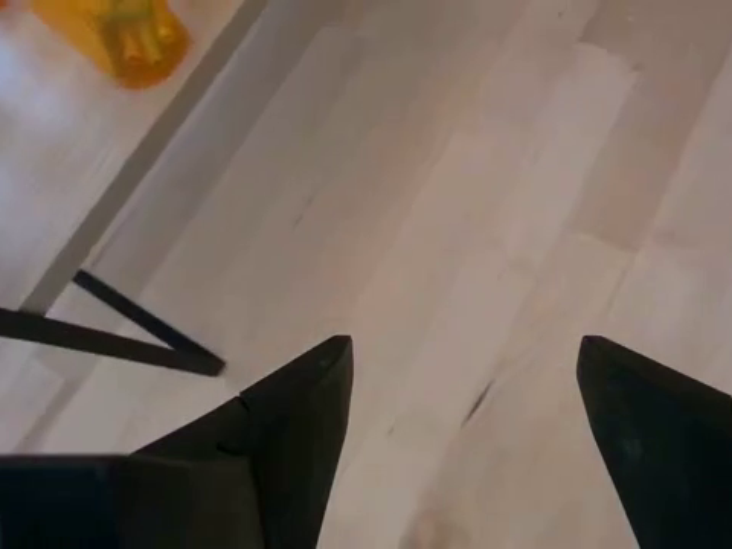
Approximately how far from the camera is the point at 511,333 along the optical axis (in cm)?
29.1

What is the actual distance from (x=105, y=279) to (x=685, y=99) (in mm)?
419

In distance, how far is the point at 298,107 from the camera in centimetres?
37.8

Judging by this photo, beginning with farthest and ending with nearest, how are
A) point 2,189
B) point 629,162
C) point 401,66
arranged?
1. point 401,66
2. point 629,162
3. point 2,189

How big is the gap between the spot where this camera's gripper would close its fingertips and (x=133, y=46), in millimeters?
181

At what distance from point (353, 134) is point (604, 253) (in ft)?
0.628

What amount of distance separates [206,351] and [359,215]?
13.3 cm

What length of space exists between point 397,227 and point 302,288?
0.074m

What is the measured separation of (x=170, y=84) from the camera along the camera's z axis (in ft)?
0.688

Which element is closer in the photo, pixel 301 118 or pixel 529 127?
pixel 529 127

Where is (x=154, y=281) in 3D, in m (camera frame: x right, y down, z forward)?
(-0.145, 0.005, 0.356)

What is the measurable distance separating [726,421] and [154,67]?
22.2 cm

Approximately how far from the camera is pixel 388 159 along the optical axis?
1.139 ft

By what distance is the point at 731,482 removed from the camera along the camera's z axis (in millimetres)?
56

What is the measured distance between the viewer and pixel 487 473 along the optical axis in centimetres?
27.0

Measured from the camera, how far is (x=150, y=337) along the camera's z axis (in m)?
0.342

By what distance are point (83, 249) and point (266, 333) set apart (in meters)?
0.142

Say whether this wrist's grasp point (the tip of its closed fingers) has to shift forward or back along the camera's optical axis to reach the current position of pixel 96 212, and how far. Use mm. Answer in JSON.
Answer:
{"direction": "forward", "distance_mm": 91}

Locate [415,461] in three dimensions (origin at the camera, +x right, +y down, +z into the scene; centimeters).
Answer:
(2.9, 10.7, 28.1)

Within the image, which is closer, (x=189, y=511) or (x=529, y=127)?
(x=189, y=511)

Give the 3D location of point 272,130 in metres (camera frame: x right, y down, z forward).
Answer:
(-0.068, -0.107, 0.376)

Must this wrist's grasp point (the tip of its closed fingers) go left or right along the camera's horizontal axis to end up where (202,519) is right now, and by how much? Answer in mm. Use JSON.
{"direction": "left", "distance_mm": 39}

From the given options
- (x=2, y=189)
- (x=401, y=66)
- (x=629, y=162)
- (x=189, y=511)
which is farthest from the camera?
(x=401, y=66)

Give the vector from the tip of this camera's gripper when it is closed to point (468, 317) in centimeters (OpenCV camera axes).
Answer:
(4.3, 0.7, 19.2)

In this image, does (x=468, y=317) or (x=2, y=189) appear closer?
(x=2, y=189)

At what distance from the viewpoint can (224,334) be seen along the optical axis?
33.1 centimetres

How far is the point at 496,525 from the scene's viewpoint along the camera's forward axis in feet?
0.856
